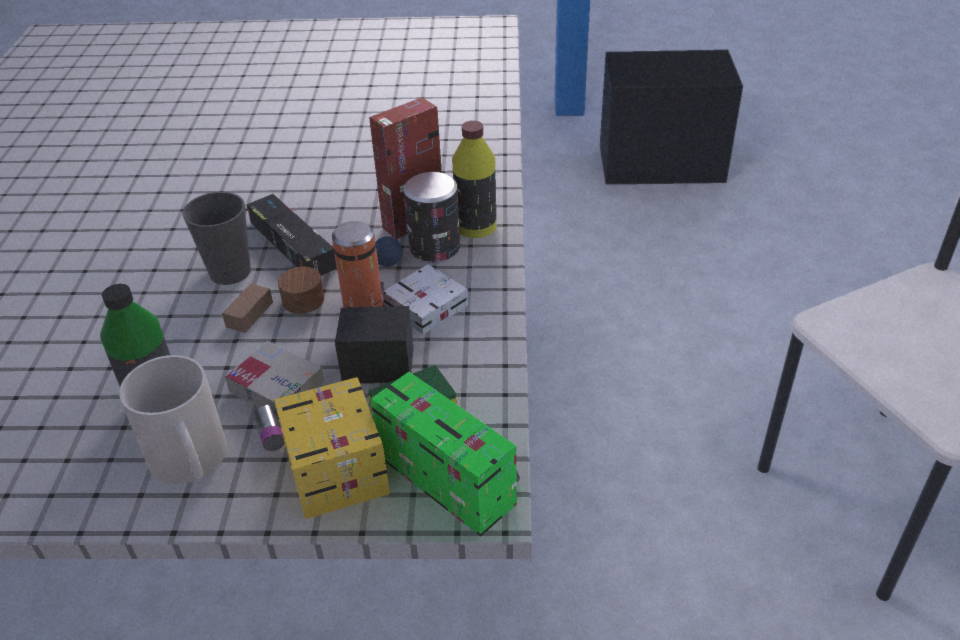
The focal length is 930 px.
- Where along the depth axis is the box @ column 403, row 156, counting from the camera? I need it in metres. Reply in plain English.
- In this image, the depth of the box @ column 403, row 156 is roughly 1.30 m.
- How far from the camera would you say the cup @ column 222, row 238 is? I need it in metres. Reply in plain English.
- The distance between the lens and the cup @ column 222, row 238 is 1.24 m.
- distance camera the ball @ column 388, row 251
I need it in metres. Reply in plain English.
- Seen from the camera, the ball @ column 388, row 251 lies at a depth of 1.29 m.
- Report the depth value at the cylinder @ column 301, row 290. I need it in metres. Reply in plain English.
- The camera's distance to the cylinder @ column 301, row 290 comes out to 1.23 m.
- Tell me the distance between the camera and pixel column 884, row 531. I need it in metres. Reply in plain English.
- Pixel column 884, row 531 lies at roughly 2.04 m from the camera.
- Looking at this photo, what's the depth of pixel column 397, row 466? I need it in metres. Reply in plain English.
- From the lens, pixel column 397, row 466 is about 1.03 m away.
